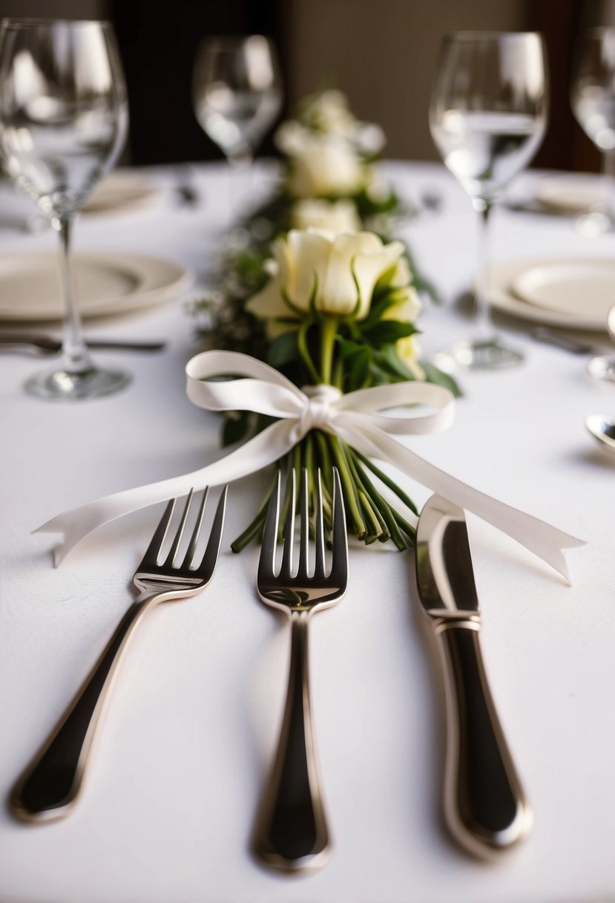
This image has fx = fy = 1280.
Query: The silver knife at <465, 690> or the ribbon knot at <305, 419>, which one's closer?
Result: the silver knife
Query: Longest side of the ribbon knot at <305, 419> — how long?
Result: 266 millimeters
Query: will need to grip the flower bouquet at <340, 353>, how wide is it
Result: 121 millimeters
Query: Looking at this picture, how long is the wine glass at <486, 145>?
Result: 201 millimeters
